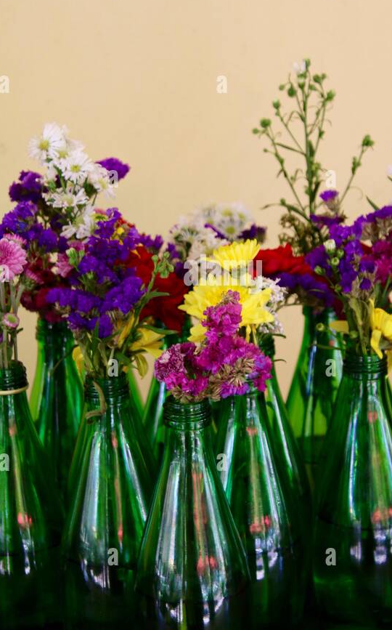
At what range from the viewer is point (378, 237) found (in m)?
0.66

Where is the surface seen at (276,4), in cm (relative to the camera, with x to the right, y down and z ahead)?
(13, -50, 130)

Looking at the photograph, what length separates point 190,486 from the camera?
571 mm

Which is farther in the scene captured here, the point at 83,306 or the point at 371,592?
the point at 371,592

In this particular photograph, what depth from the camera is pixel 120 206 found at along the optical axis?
4.50 feet

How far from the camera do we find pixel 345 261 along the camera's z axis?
624 millimetres

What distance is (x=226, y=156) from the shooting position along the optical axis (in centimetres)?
135

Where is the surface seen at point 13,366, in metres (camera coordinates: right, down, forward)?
(-0.14, 0.04, 0.63)

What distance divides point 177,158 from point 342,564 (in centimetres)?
83

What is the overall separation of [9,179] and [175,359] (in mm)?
907

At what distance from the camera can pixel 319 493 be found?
0.72 m

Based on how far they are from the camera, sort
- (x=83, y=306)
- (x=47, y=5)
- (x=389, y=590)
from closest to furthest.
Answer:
(x=83, y=306), (x=389, y=590), (x=47, y=5)

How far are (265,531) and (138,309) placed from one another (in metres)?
0.22

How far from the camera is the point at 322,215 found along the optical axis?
79cm

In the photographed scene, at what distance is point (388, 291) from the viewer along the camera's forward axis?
0.66 m

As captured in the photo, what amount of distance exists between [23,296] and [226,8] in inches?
31.6

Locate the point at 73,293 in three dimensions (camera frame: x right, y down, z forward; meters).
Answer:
(-0.08, -0.01, 0.56)

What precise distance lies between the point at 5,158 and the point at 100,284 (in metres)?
0.83

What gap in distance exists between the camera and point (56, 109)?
4.33 ft

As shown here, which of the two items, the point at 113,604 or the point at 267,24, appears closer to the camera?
the point at 113,604

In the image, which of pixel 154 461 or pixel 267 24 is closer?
pixel 154 461

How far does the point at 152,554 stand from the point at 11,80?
0.95 m

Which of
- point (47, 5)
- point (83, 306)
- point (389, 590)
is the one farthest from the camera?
point (47, 5)
